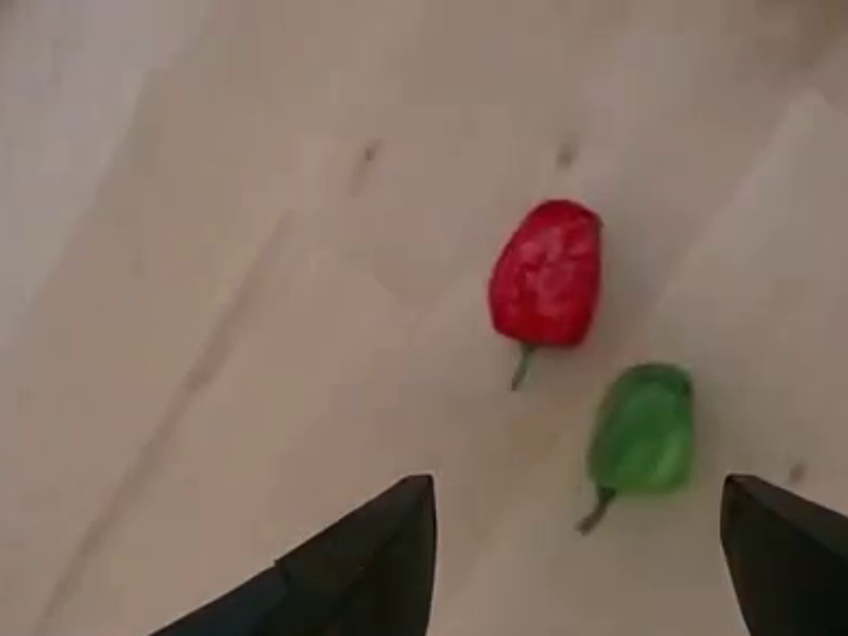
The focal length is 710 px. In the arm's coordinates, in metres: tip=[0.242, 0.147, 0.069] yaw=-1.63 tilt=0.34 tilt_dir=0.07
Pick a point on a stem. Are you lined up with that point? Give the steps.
Stem: at (590, 519)
Spot straight below the gripper: (570, 470)
Error right in the image ≈ 0.006 m
Error up in the image ≈ -0.013 m
Image right, in the arm's axes = (cos(yaw), sin(yaw)) = (cos(-1.63), sin(-1.63)) = (-0.059, -0.998)
Image up, in the arm's axes = (-sin(yaw), cos(yaw)) = (0.998, -0.059)
Move = error right * image right + error up * image up = 0.006 * (-0.059, -0.998) + (-0.013) * (0.998, -0.059) = (-0.013, -0.005) m
Target = tip + move = (0.242, 0.147) + (-0.013, -0.005) = (0.229, 0.142) m
Length of the move = sqrt((-0.013)^2 + (-0.005)^2) = 0.014 m
Lined up (within 0.02 m)? 0.014 < 0.02, so yes
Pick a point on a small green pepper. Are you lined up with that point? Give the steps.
Small green pepper: at (645, 426)
Spot straight below the gripper: (570, 470)
Error right in the image ≈ 0.016 m
Error up in the image ≈ 0.013 m
Image right, in the arm's axes = (cos(yaw), sin(yaw)) = (cos(-1.63), sin(-1.63)) = (-0.059, -0.998)
Image up, in the arm's axes = (-sin(yaw), cos(yaw)) = (0.998, -0.059)
Move = error right * image right + error up * image up = 0.016 * (-0.059, -0.998) + 0.013 * (0.998, -0.059) = (0.012, -0.017) m
Target = tip + move = (0.242, 0.147) + (0.012, -0.017) = (0.254, 0.130) m
Length of the move = sqrt(0.012^2 + (-0.017)^2) = 0.021 m
Lined up (within 0.02 m)? 0.021 >= 0.02, so no
